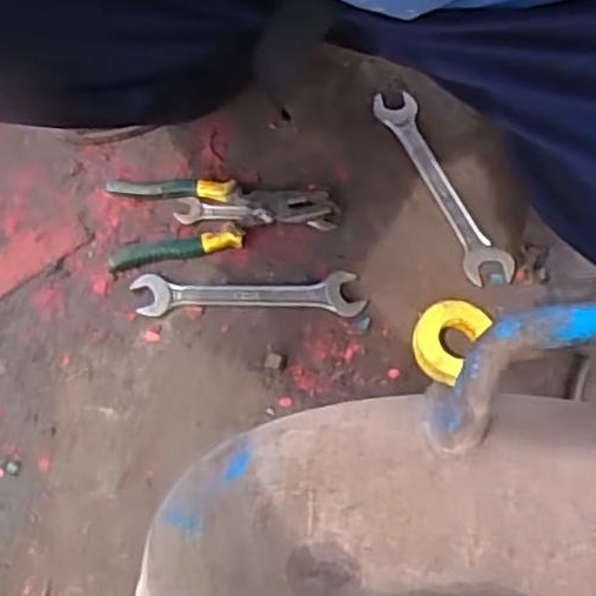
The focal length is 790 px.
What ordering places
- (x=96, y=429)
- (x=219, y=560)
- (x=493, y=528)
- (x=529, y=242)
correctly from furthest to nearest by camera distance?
(x=529, y=242) > (x=96, y=429) > (x=219, y=560) > (x=493, y=528)

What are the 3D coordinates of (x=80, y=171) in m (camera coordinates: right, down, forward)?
(-0.196, -0.115, 0.705)

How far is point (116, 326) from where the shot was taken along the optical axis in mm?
657

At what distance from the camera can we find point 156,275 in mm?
665

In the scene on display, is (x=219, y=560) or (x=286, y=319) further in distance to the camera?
(x=286, y=319)

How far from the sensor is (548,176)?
24.16 inches

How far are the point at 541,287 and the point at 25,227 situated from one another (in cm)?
45.2

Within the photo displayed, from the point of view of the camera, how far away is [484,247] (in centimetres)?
71.6

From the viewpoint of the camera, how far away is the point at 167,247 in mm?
683

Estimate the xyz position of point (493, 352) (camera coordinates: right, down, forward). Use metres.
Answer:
(0.053, 0.014, 0.216)

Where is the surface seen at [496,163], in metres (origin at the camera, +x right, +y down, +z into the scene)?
(0.190, -0.129, 0.751)

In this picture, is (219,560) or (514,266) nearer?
(219,560)

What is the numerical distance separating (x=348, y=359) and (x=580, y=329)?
1.505ft

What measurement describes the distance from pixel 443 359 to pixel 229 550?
43.0 cm

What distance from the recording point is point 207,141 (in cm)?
73.0

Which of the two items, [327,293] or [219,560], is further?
[327,293]

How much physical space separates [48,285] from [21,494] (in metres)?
0.170

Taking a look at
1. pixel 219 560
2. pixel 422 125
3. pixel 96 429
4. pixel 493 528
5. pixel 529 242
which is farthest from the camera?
pixel 422 125

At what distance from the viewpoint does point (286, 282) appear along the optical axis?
685 mm

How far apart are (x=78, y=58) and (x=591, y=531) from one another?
336 mm

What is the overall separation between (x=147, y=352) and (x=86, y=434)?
0.260 feet

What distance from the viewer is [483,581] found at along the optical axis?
0.715ft

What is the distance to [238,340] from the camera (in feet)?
2.180
